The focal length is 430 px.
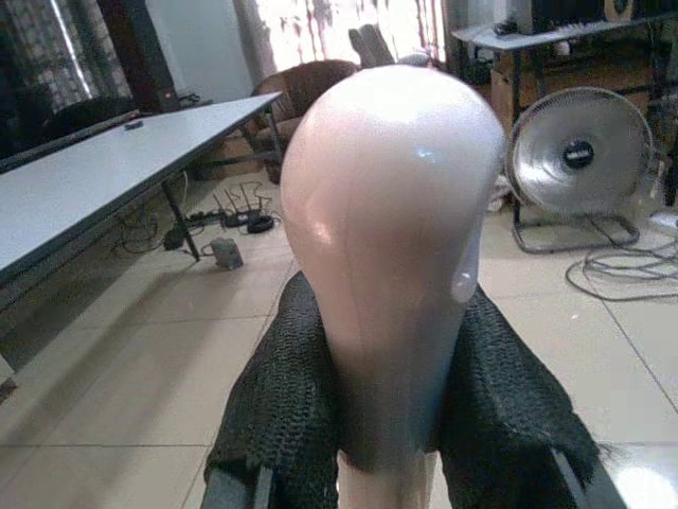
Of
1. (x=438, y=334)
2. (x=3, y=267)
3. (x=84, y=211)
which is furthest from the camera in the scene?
(x=84, y=211)

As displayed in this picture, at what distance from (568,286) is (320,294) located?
1312 millimetres

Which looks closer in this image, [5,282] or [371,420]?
[371,420]

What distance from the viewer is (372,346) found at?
0.195ft

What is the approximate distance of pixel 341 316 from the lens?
59 mm

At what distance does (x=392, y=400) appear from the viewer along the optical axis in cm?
6.5

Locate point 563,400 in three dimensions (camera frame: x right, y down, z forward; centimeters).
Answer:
(3.5, 2.4, 6.9)

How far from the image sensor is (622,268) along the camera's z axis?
123.1 cm

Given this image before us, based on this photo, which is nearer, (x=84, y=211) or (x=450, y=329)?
(x=450, y=329)

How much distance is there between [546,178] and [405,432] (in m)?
1.422

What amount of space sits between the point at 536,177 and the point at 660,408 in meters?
0.727

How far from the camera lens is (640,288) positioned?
1.146 meters

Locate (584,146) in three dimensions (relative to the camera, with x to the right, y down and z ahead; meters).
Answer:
(0.711, -0.317, 1.276)

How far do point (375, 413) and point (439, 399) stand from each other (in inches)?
0.42

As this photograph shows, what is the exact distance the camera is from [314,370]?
64mm

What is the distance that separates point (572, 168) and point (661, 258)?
1.173 feet

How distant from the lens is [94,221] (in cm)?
70.7

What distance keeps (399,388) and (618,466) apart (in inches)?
37.26

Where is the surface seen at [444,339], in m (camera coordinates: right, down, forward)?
(0.014, 0.012, 0.061)

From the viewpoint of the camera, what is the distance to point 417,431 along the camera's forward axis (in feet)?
0.235

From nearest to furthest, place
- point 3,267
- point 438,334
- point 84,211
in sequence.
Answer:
point 438,334 < point 3,267 < point 84,211

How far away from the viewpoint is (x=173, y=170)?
90.8 centimetres

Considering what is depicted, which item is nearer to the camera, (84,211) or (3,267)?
(3,267)
